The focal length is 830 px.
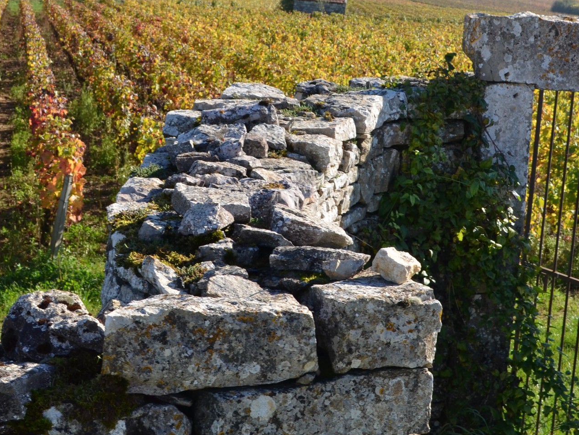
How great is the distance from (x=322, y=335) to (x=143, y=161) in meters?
2.38

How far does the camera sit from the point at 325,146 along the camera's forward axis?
4.47m

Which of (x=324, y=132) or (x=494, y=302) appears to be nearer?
(x=324, y=132)

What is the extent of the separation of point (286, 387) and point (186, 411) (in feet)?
1.05

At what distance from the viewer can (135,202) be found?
394cm

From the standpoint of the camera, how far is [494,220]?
5363 mm

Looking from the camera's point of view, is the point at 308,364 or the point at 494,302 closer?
the point at 308,364

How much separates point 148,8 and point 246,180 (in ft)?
114

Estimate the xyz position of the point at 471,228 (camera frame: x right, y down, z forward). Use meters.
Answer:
(1.19, 0.08, 5.36)

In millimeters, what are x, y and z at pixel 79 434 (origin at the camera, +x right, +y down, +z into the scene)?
(-610, 634, 2567)

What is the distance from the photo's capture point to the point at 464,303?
18.3 feet

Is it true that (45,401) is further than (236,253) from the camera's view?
No

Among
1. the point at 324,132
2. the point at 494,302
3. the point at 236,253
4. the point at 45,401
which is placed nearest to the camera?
the point at 45,401

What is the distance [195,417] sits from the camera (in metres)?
2.70

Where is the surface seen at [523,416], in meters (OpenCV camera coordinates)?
(1.54, 1.31, 5.42)

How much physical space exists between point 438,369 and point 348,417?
2.79m

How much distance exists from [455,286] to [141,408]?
3289 millimetres

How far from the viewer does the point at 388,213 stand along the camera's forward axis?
5365mm

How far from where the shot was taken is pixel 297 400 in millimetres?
2754

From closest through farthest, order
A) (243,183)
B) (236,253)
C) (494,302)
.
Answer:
(236,253), (243,183), (494,302)

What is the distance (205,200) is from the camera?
3.64 meters

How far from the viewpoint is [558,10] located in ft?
226

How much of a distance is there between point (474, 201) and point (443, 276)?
600 mm
